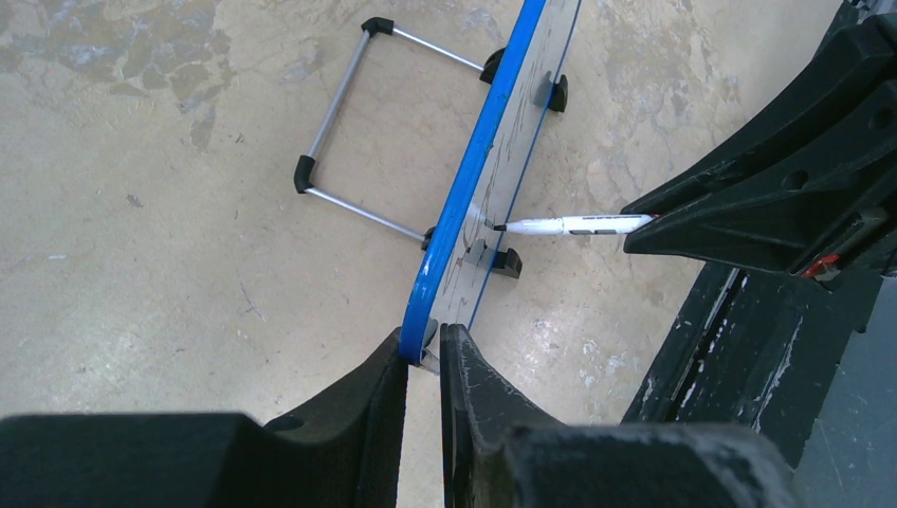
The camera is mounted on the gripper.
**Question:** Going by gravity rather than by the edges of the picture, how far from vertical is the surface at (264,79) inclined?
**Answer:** roughly 90 deg

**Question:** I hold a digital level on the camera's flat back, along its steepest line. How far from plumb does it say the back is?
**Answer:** roughly 73 deg

